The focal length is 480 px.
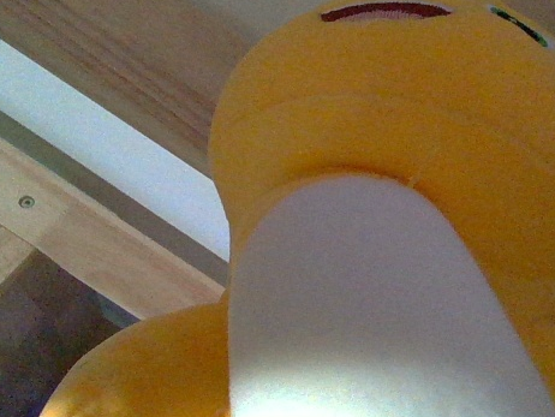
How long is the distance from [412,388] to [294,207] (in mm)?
43

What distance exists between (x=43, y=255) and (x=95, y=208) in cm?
6.8

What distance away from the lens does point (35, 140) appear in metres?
0.526

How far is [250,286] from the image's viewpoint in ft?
0.291

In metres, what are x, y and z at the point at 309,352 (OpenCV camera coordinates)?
(0.005, 0.022, 0.071)

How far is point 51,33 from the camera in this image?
234mm

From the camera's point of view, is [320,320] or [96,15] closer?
[320,320]

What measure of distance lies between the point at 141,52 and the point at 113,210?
29.9cm

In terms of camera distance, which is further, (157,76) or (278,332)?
(157,76)

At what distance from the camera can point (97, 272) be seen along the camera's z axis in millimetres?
475

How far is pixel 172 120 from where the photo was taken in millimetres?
228

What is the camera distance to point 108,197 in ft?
1.671

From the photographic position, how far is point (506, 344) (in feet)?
0.231

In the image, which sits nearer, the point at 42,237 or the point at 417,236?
the point at 417,236

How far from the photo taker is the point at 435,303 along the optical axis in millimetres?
72

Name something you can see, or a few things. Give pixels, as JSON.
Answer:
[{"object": "orange-yellow plush toy", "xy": [404, 158]}]

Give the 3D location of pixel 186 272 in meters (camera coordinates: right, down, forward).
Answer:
(-0.091, 0.064, 0.488)

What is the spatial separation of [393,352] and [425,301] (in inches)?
0.43
